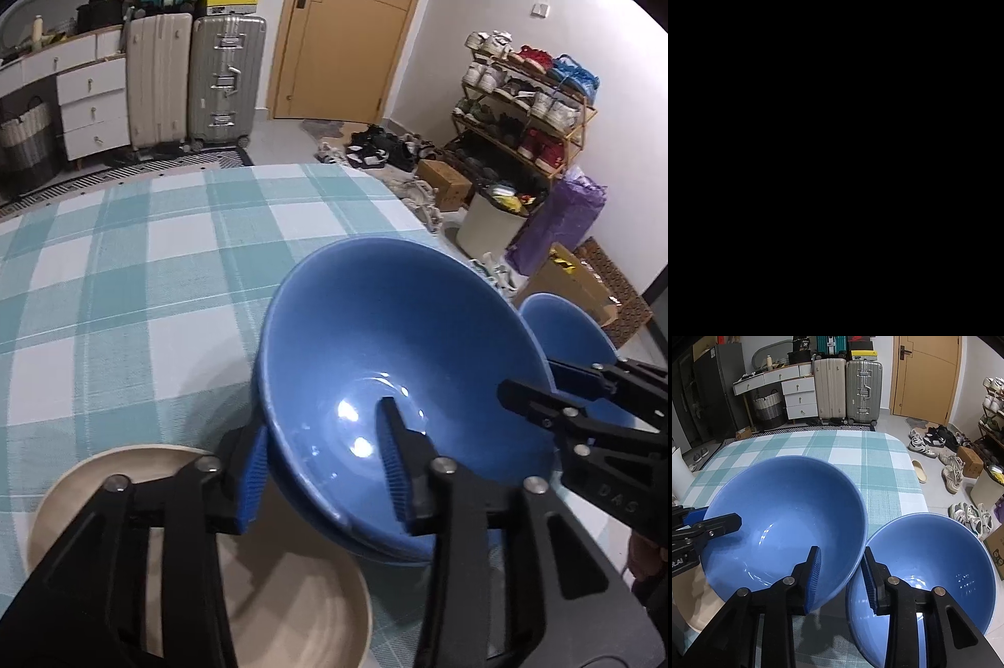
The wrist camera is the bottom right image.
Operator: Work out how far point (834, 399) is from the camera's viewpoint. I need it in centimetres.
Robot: 154.1 centimetres.
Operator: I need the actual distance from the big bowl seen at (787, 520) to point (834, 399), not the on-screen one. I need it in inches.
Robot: About 71.9 inches, straight-line.
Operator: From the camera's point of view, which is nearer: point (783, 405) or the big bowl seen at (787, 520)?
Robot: The closer one is the big bowl seen at (787, 520).
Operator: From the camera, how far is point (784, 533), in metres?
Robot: Estimated at 0.175 metres.
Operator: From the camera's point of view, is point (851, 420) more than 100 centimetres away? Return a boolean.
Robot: true
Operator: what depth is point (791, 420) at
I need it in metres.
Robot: I'd estimate 2.003 metres.
